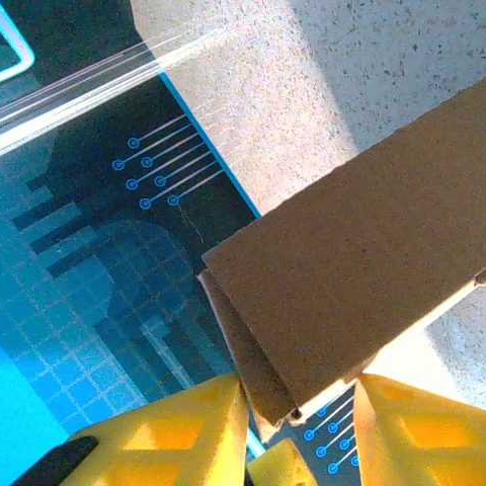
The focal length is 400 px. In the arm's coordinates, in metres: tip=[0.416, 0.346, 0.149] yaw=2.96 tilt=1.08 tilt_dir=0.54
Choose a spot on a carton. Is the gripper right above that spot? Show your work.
Carton: at (416, 233)
Where the gripper would land: right of the picture
Error right in the picture ≈ -0.010 m
Error up in the picture ≈ 0.018 m
Picture right, in the arm's axes = (cos(yaw), sin(yaw)) = (cos(2.96), sin(2.96)) = (-0.984, 0.181)
Picture up, in the arm's axes = (-sin(yaw), cos(yaw)) = (-0.181, -0.984)
Move = error right × picture right + error up × picture up = -0.010 × (-0.984, 0.181) + 0.018 × (-0.181, -0.984) = (0.007, -0.020) m
Goal = tip + move = (0.416, 0.346) + (0.007, -0.020) = (0.423, 0.326) m
Length of the move = √(0.007² + (-0.020)²) = 0.021 m
Lined up (within 0.02 m)? 0.021 ≥ 0.02, so no
